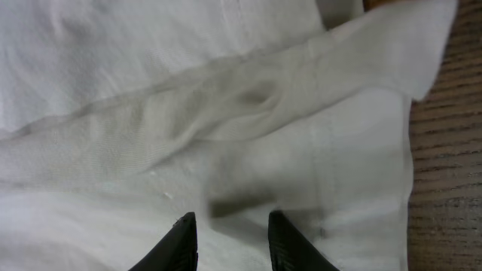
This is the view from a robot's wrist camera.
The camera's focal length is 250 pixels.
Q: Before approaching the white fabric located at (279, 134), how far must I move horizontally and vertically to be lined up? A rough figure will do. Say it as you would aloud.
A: right one centimetre; up four centimetres
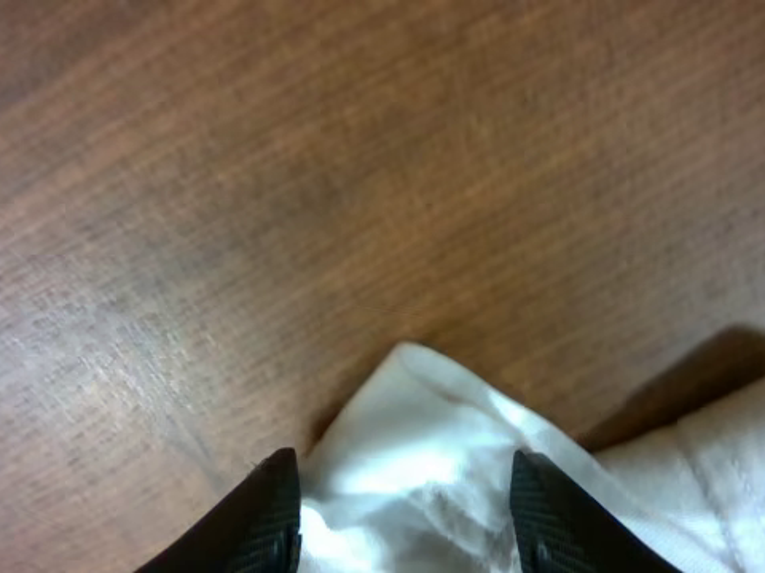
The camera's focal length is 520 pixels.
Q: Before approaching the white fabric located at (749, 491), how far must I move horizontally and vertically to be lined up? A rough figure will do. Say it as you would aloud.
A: right six centimetres; down zero centimetres
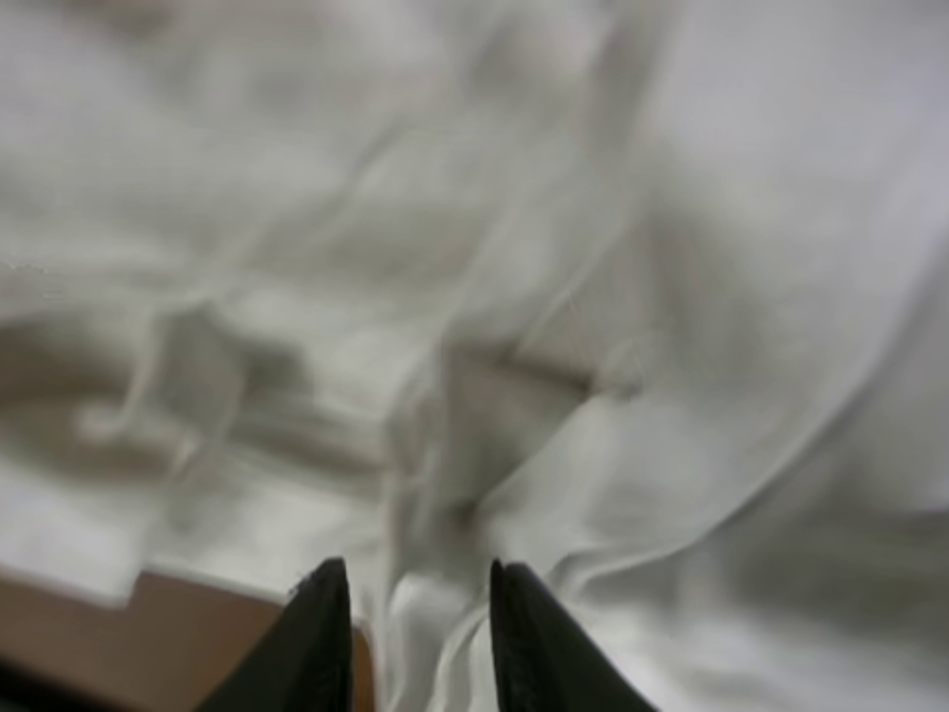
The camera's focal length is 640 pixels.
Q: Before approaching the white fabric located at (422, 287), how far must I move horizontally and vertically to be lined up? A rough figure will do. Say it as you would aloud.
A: left zero centimetres; up four centimetres
